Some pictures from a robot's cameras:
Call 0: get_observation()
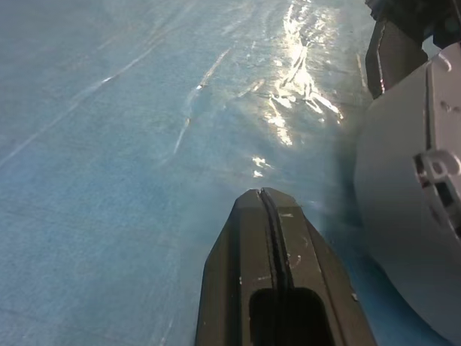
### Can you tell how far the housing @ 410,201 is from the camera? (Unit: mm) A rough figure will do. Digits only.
75

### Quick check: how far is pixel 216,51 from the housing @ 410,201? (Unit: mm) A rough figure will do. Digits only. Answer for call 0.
201

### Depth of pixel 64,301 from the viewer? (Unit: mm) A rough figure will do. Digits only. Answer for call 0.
95

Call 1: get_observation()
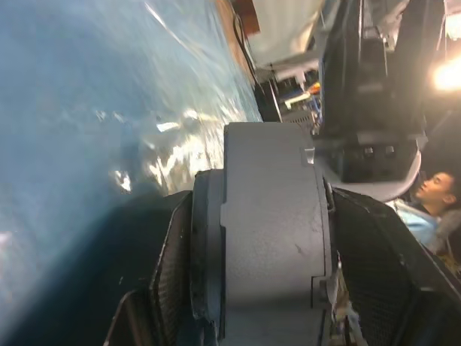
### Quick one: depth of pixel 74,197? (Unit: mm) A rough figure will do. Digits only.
74

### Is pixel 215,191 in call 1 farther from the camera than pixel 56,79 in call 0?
Nope.

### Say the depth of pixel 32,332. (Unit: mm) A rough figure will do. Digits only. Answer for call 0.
88

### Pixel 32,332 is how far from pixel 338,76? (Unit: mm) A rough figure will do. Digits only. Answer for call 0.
223

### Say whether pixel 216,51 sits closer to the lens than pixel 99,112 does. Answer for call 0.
Nope.

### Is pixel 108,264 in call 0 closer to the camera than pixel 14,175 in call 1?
Nope.

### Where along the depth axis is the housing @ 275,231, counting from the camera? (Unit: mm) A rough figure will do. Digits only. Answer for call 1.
79

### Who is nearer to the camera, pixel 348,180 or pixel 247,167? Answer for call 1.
pixel 247,167

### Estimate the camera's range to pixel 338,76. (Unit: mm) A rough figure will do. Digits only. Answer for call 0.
215

